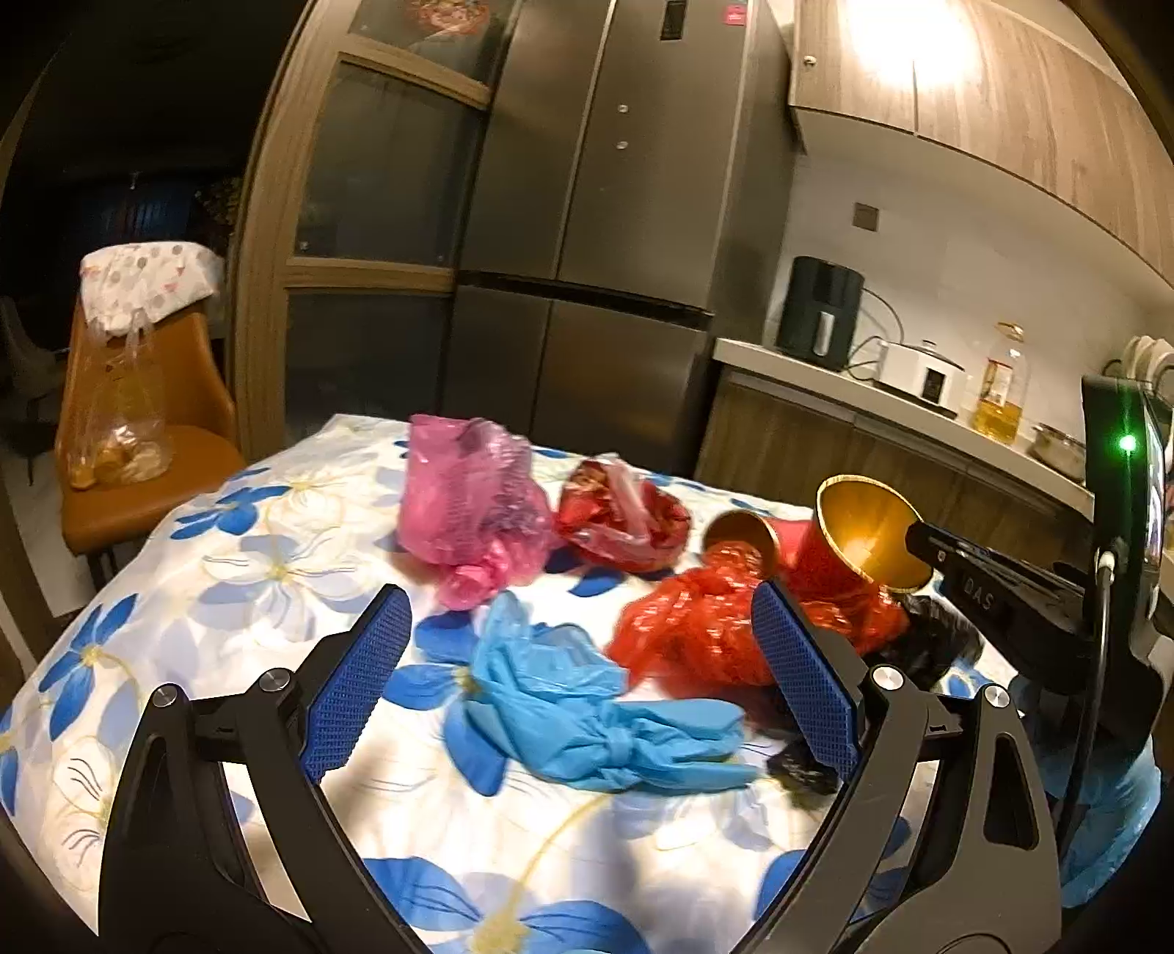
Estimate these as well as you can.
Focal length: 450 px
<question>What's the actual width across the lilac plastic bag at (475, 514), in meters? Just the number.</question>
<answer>0.093</answer>
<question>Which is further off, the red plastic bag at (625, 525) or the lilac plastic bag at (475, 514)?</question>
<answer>red plastic bag</answer>
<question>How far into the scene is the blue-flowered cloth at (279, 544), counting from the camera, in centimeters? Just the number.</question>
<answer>23.1</answer>
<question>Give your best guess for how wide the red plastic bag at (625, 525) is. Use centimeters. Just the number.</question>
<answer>6.5</answer>
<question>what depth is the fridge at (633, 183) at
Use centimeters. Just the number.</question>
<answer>80.3</answer>
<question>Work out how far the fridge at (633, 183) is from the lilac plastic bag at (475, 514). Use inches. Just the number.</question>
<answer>33.8</answer>
